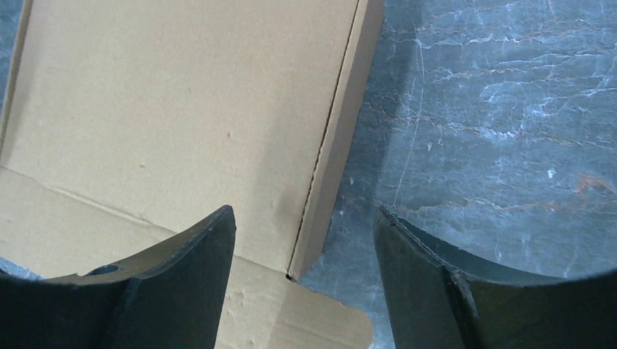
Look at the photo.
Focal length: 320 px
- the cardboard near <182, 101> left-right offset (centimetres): left 7.7
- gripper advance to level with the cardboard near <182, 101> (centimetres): 8.0
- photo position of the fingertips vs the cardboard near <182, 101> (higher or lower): lower
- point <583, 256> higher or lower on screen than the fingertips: lower
